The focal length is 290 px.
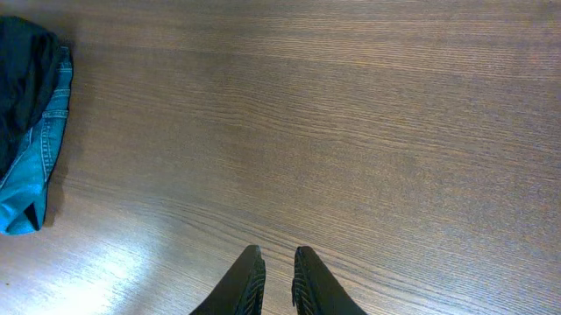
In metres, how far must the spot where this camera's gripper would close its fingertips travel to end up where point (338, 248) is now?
0.282

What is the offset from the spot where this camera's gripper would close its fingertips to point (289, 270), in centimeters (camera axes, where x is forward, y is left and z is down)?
(27.5, -1.5, 11.4)

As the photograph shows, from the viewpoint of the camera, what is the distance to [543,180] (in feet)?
0.981

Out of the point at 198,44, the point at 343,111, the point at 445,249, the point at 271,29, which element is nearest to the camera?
the point at 445,249

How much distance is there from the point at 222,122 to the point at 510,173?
364 mm

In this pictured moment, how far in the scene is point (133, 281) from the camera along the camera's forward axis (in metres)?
0.442

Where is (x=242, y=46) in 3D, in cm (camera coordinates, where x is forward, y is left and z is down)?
(42.8, 5.4, -16.6)

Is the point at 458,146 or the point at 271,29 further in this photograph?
the point at 271,29

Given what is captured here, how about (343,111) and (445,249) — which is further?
(343,111)

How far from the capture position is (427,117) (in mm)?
340

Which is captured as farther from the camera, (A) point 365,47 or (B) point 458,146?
(A) point 365,47

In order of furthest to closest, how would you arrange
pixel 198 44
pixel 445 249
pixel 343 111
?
pixel 198 44
pixel 343 111
pixel 445 249

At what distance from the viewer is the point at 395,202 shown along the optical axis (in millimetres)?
340

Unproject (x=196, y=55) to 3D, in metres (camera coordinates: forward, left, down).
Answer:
(0.451, 0.129, -0.161)

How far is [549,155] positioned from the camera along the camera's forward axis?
30.0 centimetres

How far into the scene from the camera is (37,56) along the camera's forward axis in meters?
0.464

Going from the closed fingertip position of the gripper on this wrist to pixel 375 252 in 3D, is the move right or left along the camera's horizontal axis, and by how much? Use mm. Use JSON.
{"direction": "right", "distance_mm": 118}

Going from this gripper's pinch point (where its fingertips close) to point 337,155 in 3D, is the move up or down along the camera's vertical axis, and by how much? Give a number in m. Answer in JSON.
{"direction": "up", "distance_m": 0.037}

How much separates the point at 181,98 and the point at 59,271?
0.373 m

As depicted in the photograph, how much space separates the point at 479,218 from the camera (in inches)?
12.29

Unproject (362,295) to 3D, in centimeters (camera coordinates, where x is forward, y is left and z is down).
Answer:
(34.0, -10.2, 16.7)

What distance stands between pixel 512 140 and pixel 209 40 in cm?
42.4

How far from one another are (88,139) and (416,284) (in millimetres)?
556

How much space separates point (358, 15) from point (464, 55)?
14.0cm

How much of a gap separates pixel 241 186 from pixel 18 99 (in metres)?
0.402

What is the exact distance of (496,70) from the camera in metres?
0.323

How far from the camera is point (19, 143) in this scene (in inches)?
19.28
